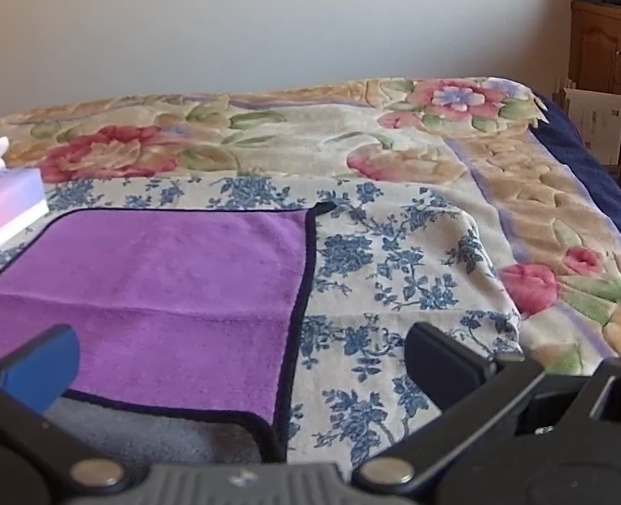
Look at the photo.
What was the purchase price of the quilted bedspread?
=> The photo cannot show that.
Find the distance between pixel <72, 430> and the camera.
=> approx. 23.1 centimeters
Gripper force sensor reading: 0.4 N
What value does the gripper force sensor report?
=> The gripper force sensor reports 0.4 N.
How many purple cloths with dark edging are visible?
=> One purple cloth.
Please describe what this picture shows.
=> A gripper faces a bed with a floral quilted cover, on which lie a white cloth with a blue floral pattern and a purple cloth with dark edging and a grey folded section.
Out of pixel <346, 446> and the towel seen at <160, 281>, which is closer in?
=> pixel <346, 446>
